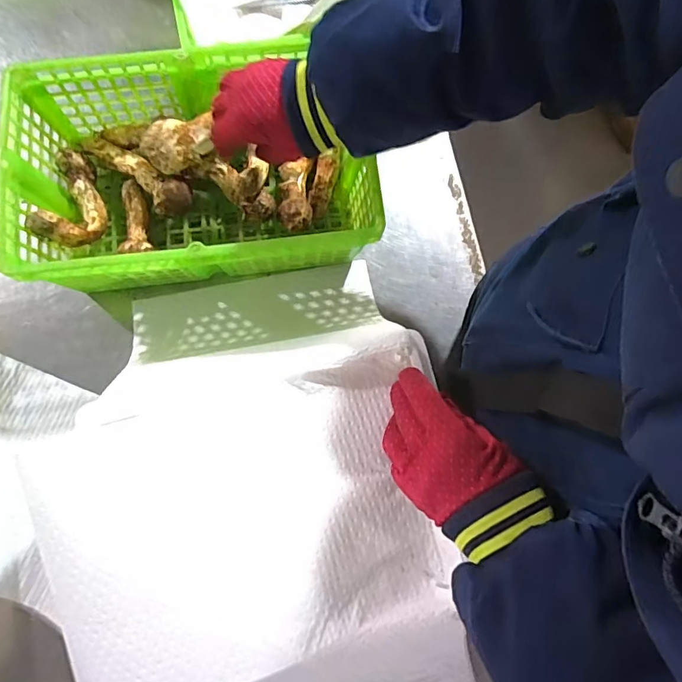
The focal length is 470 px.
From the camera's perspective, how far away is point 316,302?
52.1 cm

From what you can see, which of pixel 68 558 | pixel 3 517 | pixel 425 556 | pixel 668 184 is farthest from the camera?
pixel 3 517

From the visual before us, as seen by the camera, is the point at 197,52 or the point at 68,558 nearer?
the point at 68,558

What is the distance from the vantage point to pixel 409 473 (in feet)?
1.137

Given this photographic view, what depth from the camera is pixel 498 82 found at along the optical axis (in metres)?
0.312

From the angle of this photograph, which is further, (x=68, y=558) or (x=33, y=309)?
(x=33, y=309)

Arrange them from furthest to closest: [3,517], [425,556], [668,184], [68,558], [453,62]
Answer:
[3,517]
[425,556]
[68,558]
[453,62]
[668,184]

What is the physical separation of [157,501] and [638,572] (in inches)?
12.58

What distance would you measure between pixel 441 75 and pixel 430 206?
25.3cm

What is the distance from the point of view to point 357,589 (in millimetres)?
379

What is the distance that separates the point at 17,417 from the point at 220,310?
0.237 meters

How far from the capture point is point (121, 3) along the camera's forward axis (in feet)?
1.861

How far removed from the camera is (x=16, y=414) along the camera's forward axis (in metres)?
0.487

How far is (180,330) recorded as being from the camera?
50.3cm

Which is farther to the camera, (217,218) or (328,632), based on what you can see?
(217,218)

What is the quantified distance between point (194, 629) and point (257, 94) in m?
0.404

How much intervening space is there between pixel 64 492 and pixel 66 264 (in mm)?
186

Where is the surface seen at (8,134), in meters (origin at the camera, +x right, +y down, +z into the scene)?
(-0.313, -0.195, 0.418)

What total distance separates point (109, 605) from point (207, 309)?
0.926ft

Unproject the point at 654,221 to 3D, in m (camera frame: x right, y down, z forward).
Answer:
(0.111, -0.043, 0.168)

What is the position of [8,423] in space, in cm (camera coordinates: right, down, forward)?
(-34.7, 8.5, 48.4)

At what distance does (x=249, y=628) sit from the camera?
35.3cm

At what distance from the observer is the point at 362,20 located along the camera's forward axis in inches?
12.08
